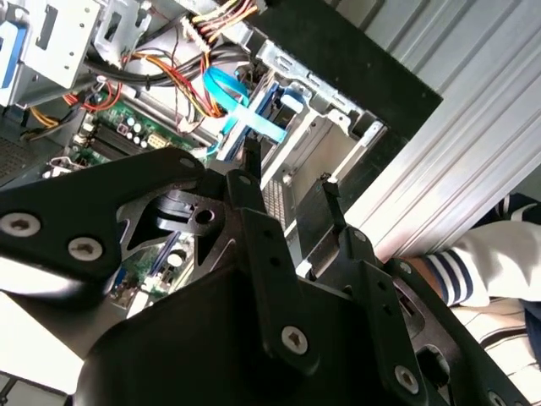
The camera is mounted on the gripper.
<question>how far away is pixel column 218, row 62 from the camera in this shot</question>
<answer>~312mm</answer>
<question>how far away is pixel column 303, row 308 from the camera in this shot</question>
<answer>~72mm</answer>
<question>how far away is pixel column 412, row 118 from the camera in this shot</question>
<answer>~232mm</answer>
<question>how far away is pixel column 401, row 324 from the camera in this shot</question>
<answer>~83mm</answer>
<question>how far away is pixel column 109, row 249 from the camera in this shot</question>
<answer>~67mm</answer>
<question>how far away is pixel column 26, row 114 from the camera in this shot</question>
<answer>~397mm</answer>
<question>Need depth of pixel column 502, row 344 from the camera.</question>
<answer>~546mm</answer>
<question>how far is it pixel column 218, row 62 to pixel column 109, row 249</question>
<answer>~282mm</answer>
